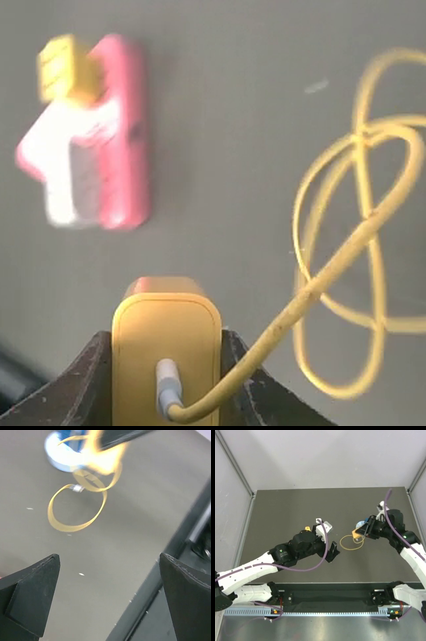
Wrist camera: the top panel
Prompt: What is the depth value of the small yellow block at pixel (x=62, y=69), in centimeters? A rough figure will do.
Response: 38cm.

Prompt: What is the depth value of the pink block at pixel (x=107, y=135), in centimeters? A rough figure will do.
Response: 42cm.

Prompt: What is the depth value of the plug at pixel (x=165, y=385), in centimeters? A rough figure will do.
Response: 12cm.

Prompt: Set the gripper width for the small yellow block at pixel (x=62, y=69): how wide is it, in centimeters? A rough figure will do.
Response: 5cm.

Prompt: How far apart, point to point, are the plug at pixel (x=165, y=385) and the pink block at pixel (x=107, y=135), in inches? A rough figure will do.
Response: 13in.

